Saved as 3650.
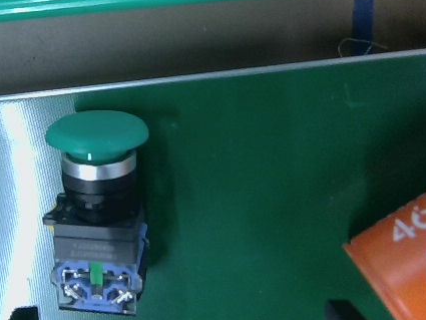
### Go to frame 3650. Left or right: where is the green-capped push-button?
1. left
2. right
1

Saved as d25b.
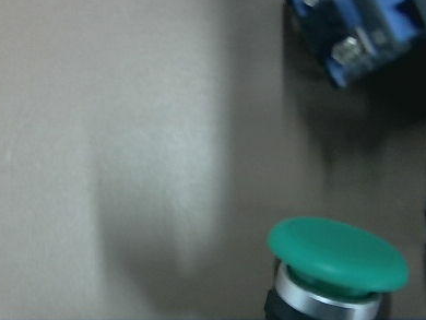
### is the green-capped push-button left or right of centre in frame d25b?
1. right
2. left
1

